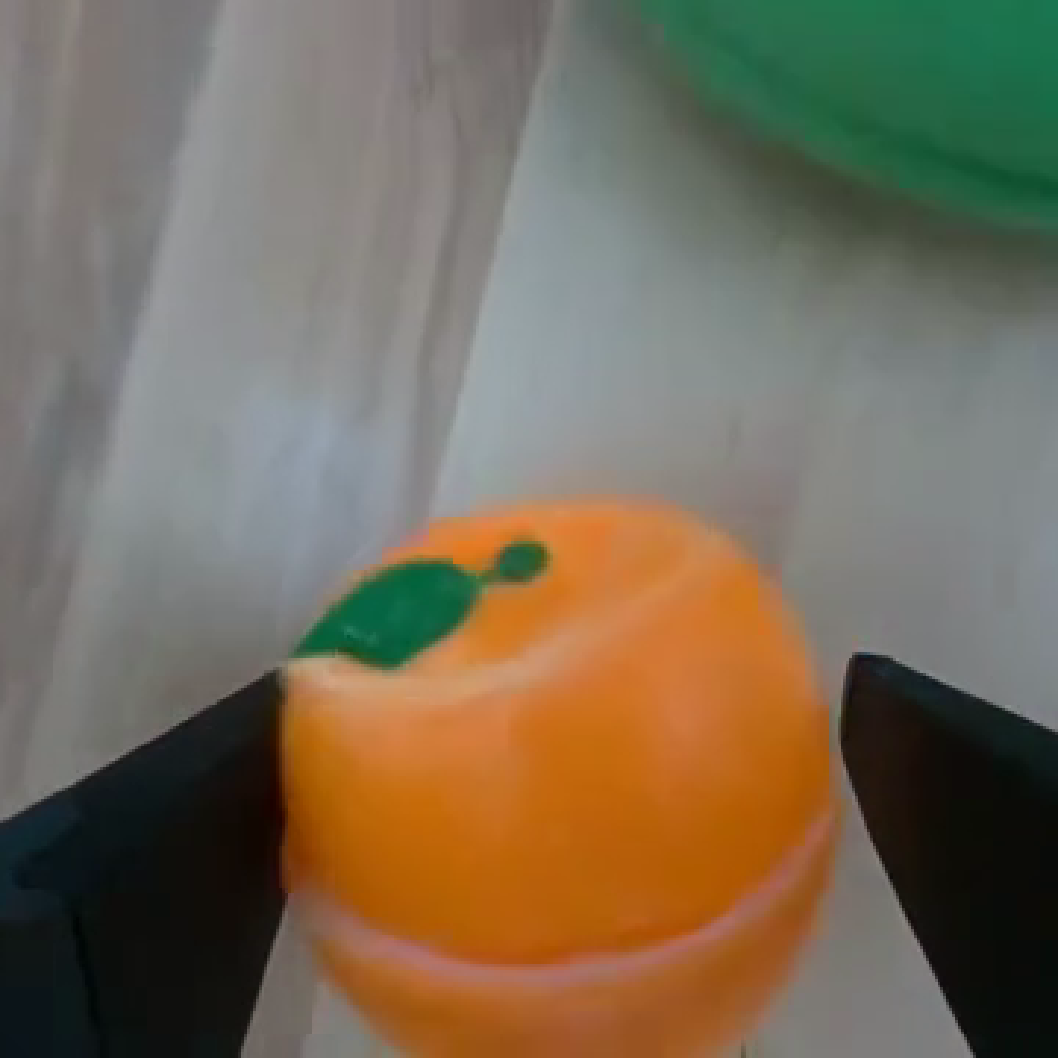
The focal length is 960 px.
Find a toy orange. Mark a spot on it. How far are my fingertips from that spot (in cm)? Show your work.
Where the fingertips would meet: at (574, 705), depth ~ 11.0 cm
Toy orange: at (556, 721), depth ~ 8.1 cm
Ahead = object depth - fingertip depth = 8.1 - 11.0 = -2.9 cm
Right of the fingertips ~ -0.4 cm
Down from the fingertips ~ -0.4 cm
Total distance = sqrt(ahead**2 + right**2 + down**2) = sqrt((-2.9)**2 + (-0.4)**2 + (-0.4)**2) = 3.0 cm
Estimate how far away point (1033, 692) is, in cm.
11.8
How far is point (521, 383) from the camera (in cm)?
12.2
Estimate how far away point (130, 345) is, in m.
0.124
